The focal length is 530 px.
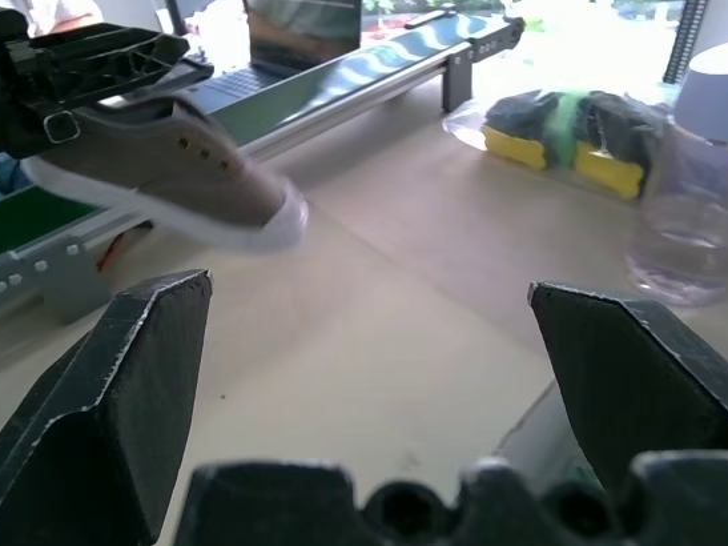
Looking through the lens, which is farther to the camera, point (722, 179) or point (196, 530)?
point (722, 179)

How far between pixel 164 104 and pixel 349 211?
0.24 m

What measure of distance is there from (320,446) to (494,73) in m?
0.51

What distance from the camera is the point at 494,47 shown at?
616mm

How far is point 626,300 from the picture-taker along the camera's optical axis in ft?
0.26

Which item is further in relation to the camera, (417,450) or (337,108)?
(337,108)

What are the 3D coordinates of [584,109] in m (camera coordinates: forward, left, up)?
(0.453, -0.188, 0.139)

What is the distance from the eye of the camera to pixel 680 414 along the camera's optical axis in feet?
0.22

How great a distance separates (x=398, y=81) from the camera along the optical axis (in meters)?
0.53

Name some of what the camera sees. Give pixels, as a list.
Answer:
- shoe (171, 167)

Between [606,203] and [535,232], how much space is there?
7.5 cm

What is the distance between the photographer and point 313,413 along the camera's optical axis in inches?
12.21

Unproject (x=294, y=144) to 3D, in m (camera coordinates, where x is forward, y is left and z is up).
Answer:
(0.473, 0.062, 0.117)

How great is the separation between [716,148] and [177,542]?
1.103ft

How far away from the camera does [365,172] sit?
20.84 inches

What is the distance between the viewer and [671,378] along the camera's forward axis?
0.221 ft

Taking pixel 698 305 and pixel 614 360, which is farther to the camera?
pixel 698 305

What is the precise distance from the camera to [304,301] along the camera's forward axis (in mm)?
390
